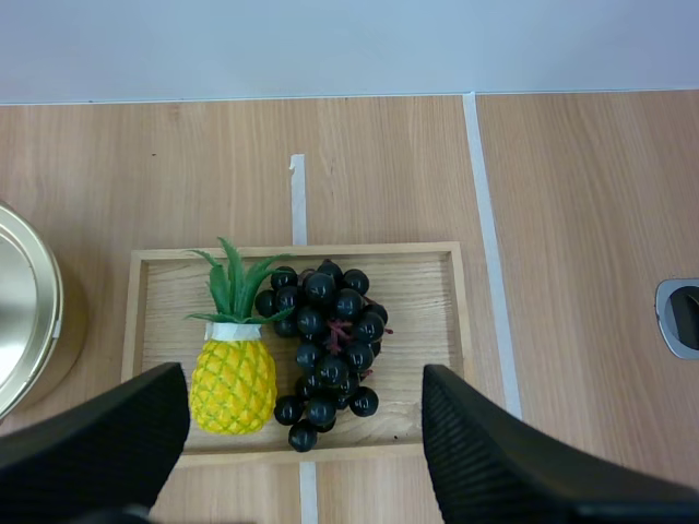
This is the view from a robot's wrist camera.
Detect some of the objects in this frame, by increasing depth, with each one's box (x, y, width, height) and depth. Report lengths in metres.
- yellow toy pineapple: [189, 238, 103, 196], 0.270 m
- black grape bunch: [256, 259, 136, 193], 0.294 m
- wooden tray: [122, 242, 348, 224], 0.348 m

